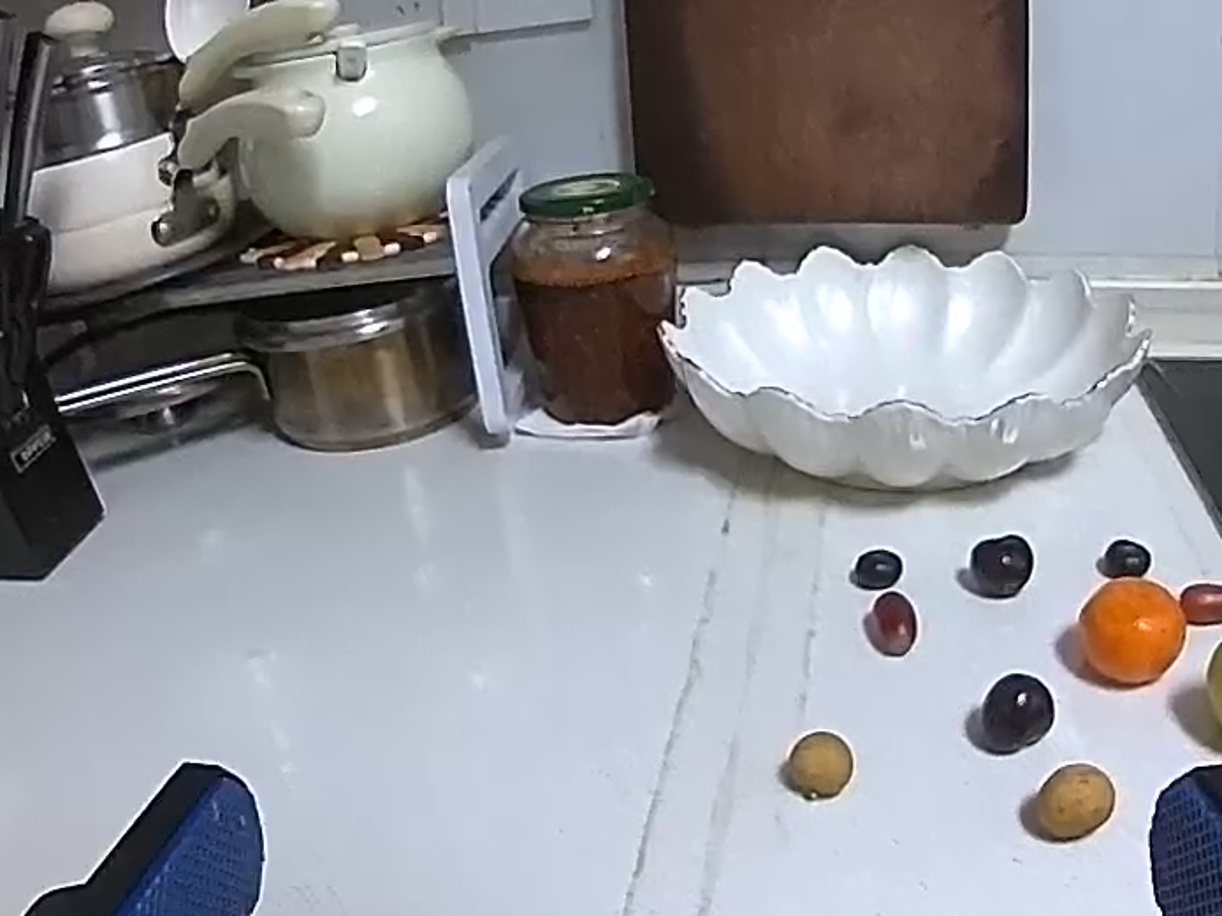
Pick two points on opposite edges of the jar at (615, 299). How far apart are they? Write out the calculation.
Real span ≈ 9.5 cm
Endpoints: (518, 310), (674, 293)
Span in the image = √((674 − 518)² + (310 − 293)²) = 157 px
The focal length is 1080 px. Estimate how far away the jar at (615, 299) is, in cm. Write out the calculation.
Depth = focal length × real span ÷ span in the image = 1080 × 9.5 ÷ 157 = 65.4 cm
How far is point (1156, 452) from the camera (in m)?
0.59
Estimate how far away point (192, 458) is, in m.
0.69
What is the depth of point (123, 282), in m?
0.62
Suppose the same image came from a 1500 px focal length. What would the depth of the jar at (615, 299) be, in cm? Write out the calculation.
Depth = focal length × real span ÷ span in the image = 1500 × 9.5 ÷ 157 = 90.8 cm
